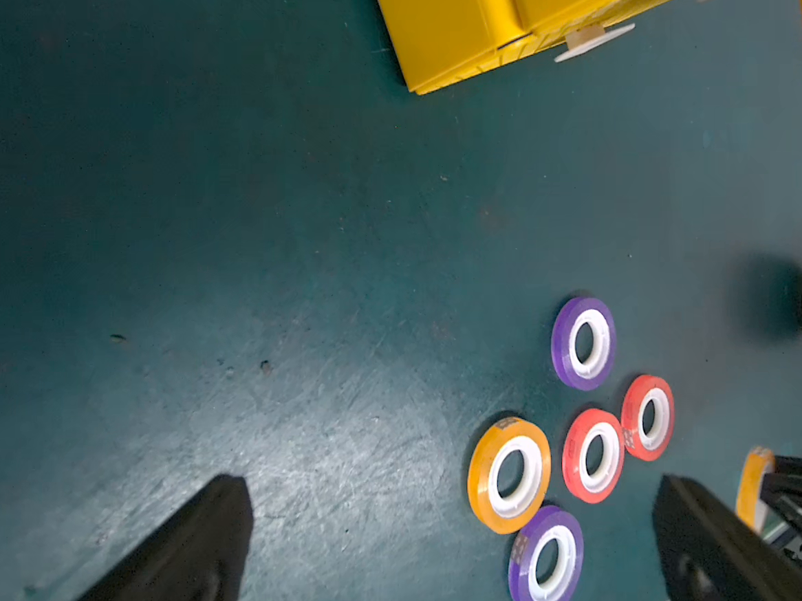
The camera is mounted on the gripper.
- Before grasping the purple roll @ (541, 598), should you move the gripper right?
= Yes.
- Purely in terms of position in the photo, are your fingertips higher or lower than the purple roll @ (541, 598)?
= Higher.
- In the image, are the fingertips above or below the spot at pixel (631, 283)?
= Below.
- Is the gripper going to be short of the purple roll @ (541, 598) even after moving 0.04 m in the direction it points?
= Yes.
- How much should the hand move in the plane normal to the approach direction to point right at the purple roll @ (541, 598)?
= 0.047 m right; 0.193 m down.
